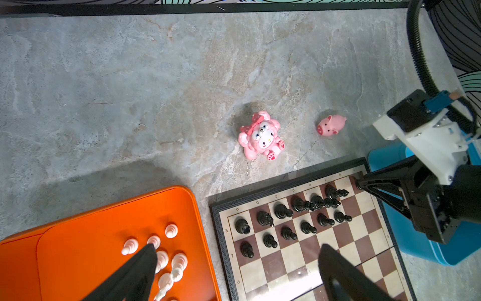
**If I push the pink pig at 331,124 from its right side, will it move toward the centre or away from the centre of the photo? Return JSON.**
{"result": "toward the centre"}

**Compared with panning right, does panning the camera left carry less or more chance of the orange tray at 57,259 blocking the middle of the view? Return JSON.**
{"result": "more"}

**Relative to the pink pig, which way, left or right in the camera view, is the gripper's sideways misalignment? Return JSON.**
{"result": "left"}

